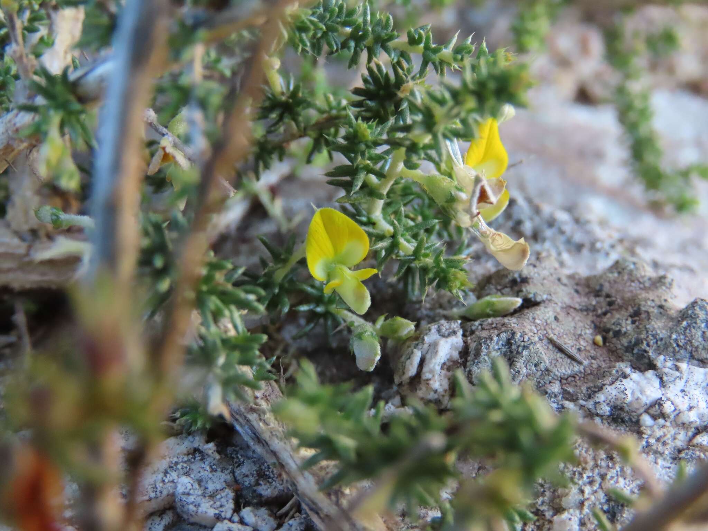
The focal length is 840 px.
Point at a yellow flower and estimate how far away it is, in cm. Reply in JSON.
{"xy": [339, 256], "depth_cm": 9.2}
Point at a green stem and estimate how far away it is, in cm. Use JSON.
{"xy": [384, 189], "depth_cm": 9.4}
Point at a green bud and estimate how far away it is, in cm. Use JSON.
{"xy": [491, 307], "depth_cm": 9.8}
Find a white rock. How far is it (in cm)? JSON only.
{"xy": [189, 481], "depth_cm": 9.0}
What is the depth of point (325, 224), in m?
0.09
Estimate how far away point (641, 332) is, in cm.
9.7
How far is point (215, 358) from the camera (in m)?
0.07
